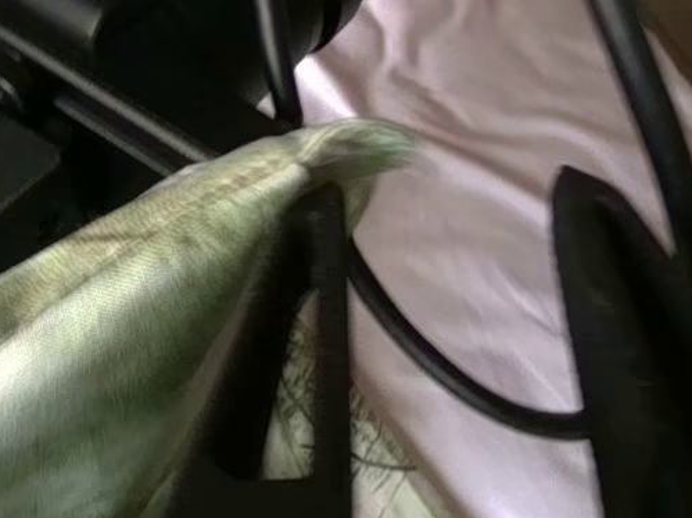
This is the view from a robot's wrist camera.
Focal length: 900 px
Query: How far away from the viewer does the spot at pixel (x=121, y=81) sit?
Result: Roughly 0.171 metres.
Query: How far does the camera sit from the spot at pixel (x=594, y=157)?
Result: Roughly 0.460 metres.
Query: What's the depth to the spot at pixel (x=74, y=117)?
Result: Roughly 0.180 metres.
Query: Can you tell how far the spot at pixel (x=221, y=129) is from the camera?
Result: Roughly 0.170 metres.
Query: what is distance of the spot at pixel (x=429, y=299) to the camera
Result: Roughly 0.407 metres.
